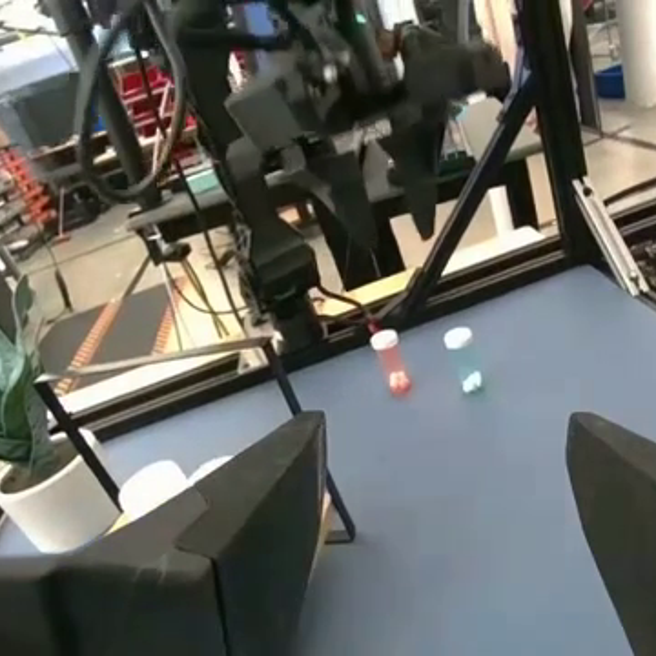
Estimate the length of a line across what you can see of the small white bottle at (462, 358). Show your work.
Actual size ≈ 6.7 cm
Edge pixels: (455, 328), (472, 393)
Size in pixels = √((472 − 455)² + (393 − 328)²) = 67 px
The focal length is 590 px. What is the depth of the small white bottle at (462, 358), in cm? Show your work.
Depth = focal length × actual size ÷ size in pixels = 590 × 6.7 ÷ 67 = 59.0 cm
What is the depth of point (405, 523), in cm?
45.5
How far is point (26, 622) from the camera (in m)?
0.035
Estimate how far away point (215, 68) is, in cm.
56.4
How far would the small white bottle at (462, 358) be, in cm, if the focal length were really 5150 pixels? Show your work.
Depth = focal length × actual size ÷ size in pixels = 5150 × 6.7 ÷ 67 = 515.0 cm
